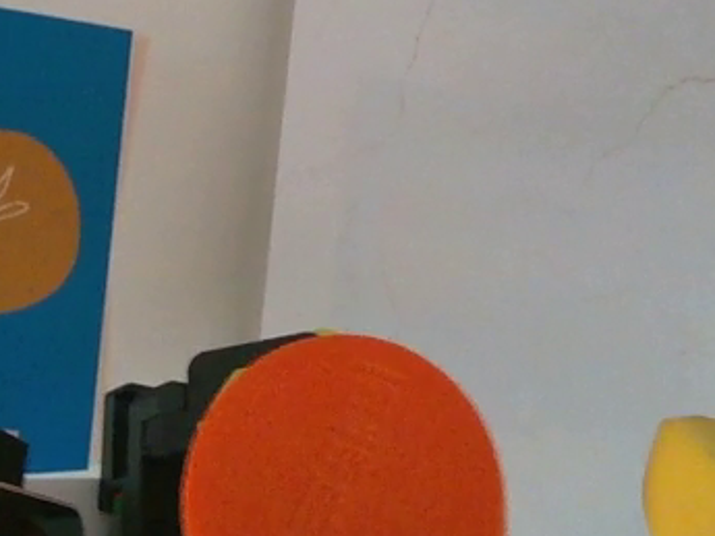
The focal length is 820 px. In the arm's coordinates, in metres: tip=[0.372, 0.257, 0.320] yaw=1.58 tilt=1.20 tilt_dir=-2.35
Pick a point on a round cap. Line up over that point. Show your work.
Round cap: at (340, 499)
Where the gripper would land: right of the picture
Error right in the picture ≈ -0.024 m
Error up in the picture ≈ -0.010 m
Picture right, in the arm's axes = (cos(yaw), sin(yaw)) = (cos(1.58), sin(1.58)) = (-0.009, 1.000)
Picture up, in the arm's axes = (-sin(yaw), cos(yaw)) = (-1.000, -0.009)
Move = error right × picture right + error up × picture up = -0.024 × (-0.009, 1.000) + (-0.010) × (-1.000, -0.009) = (0.010, -0.024) m
New position = tip + move = (0.372, 0.257) + (0.010, -0.024) = (0.382, 0.233) m
Length of the move = √(0.010² + (-0.024)²) = 0.026 m
Lined up to begin with (within 0.02 m)? 0.026 ≥ 0.02, so no
